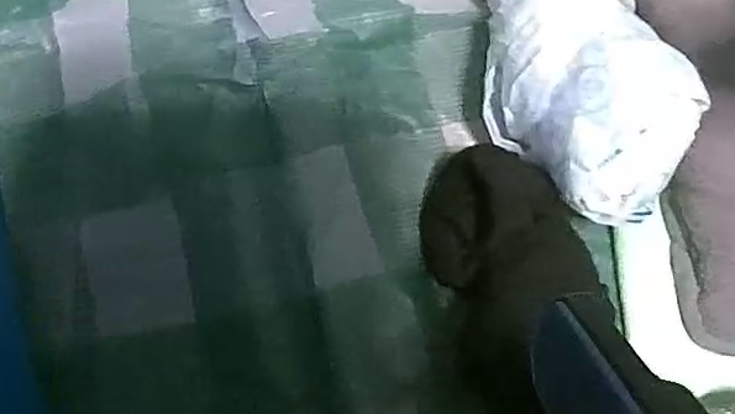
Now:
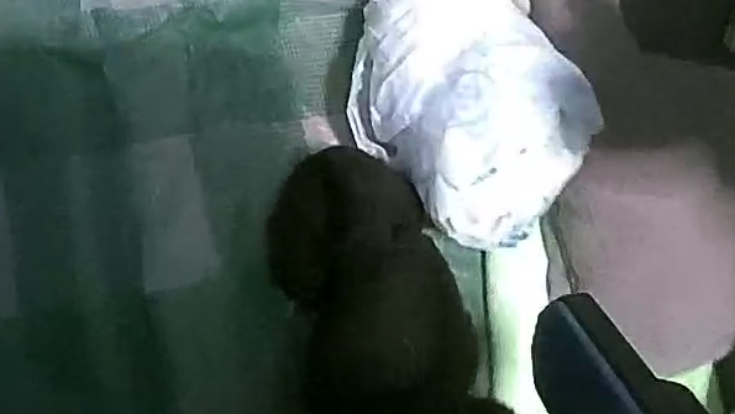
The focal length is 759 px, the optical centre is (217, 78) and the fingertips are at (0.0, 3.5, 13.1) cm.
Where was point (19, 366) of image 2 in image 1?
[193, 367]
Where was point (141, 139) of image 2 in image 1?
[297, 152]
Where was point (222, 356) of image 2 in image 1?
[385, 344]
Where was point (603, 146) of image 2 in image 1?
[712, 123]
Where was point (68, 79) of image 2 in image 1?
[226, 103]
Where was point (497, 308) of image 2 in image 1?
[626, 280]
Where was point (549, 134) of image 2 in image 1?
[664, 115]
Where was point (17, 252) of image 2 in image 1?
[189, 263]
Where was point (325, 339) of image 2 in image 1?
[479, 321]
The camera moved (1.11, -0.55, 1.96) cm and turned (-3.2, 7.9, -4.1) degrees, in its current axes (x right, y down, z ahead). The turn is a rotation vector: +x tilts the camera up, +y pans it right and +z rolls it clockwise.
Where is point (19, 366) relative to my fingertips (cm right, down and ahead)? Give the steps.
In image 1: (193, 367)
Lens distortion: too large to triangulate
Estimated depth ≈ 16.9 cm
Right of the camera ≈ -4.8 cm
Down from the camera ≈ 6.9 cm
From the fingertips = (right, down, depth) - fingertips = (-4.8, 6.9, 16.9) - (0.0, 3.5, 13.1) = (-4.8, 3.4, 3.8) cm
If I closed now, would that point be between the fingertips? no
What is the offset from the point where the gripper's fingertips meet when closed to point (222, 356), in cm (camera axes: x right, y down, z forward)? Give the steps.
In image 1: (385, 344)
Lens distortion: too large to triangulate
Estimated depth ≈ 16.3 cm
Right of the camera ≈ 0.1 cm
Down from the camera ≈ 6.3 cm
From the fingertips = (right, down, depth) - fingertips = (0.1, 6.3, 16.3) - (0.0, 3.5, 13.1) = (0.1, 2.8, 3.2) cm
If I closed now, would that point be between the fingertips? no
